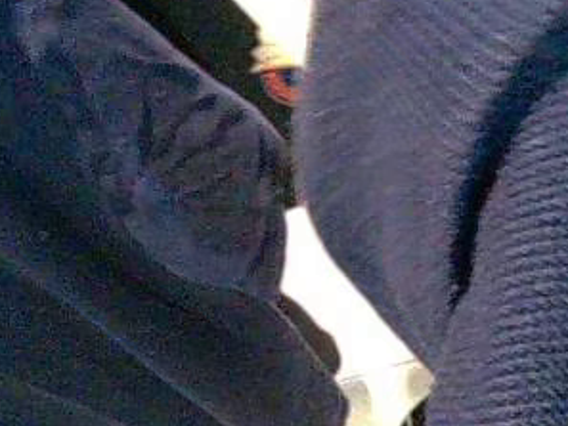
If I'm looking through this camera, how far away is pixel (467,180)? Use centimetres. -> approx. 6.9 centimetres
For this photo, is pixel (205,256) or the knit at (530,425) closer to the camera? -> the knit at (530,425)
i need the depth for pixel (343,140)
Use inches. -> approx. 3.5 inches
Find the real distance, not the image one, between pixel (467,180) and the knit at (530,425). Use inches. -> approx. 0.9 inches
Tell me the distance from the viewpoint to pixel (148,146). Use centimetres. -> approx. 37.9 centimetres
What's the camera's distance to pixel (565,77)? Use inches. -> approx. 2.6 inches
